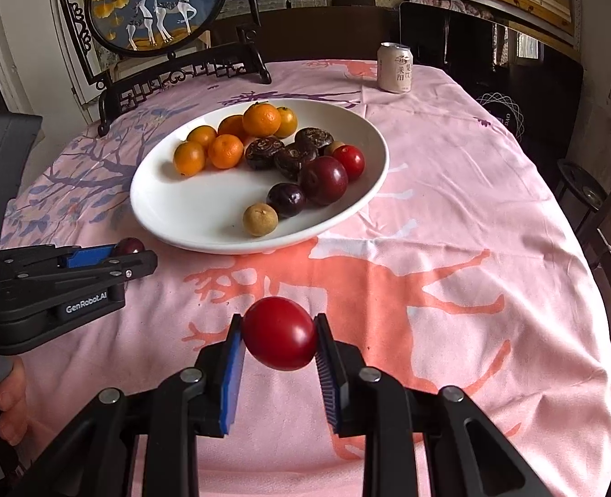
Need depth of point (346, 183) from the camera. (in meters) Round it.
Approximately 0.22 meters.

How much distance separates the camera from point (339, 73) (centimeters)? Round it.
51 centimeters from the camera.

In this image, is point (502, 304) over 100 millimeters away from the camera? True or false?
true

